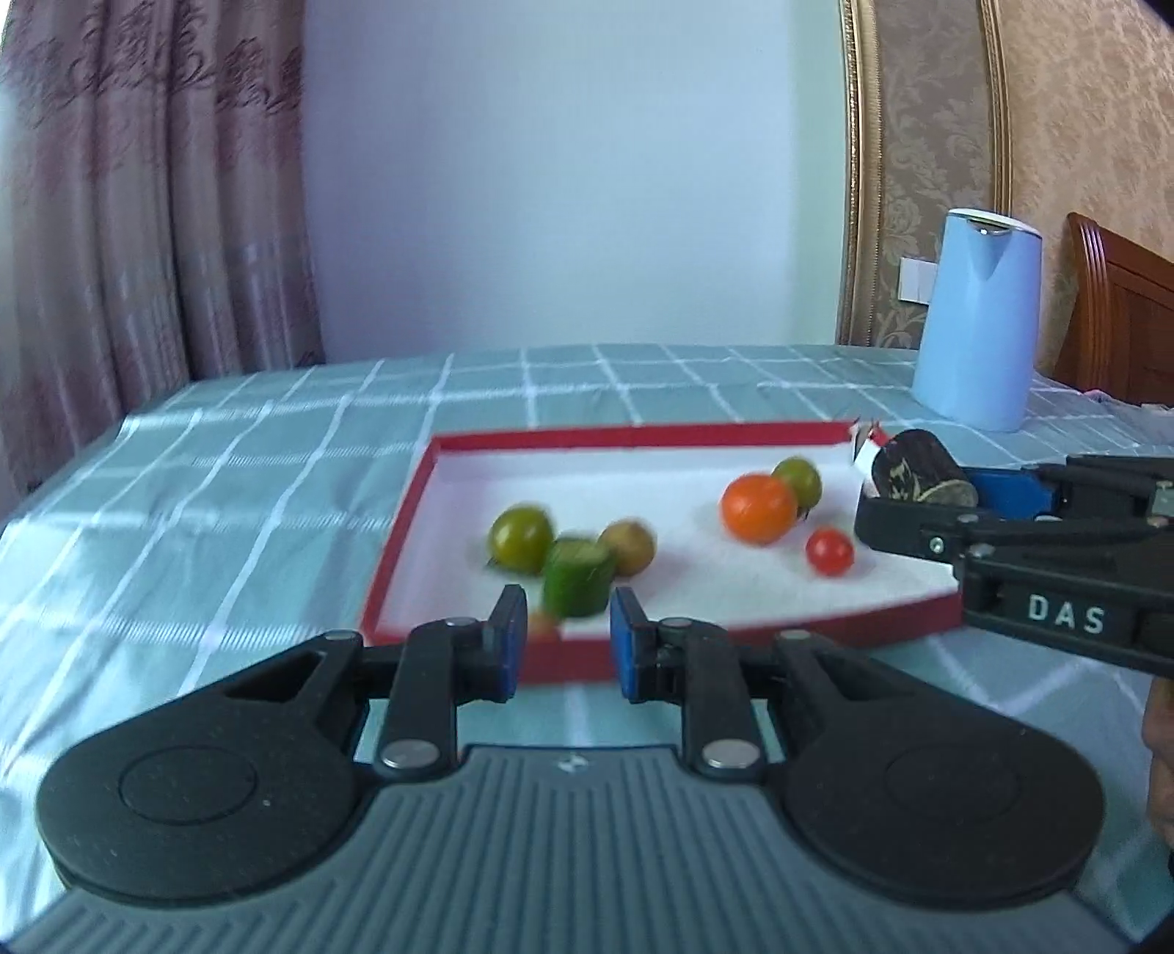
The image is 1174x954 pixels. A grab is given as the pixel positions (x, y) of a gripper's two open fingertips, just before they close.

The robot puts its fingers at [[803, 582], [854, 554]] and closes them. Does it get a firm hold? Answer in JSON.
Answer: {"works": true}

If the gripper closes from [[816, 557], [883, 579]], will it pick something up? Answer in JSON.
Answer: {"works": false, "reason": "finger_hits_object"}

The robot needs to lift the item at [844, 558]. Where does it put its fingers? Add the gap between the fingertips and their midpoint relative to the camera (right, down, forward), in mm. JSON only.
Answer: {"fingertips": [[791, 555], [860, 574]], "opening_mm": 42, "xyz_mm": [140, 55, 276]}

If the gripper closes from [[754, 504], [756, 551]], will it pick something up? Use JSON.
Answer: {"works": true}

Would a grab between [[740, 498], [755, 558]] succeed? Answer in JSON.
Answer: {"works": true}

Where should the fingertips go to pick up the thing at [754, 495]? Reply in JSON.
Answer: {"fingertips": [[704, 516], [806, 535]]}

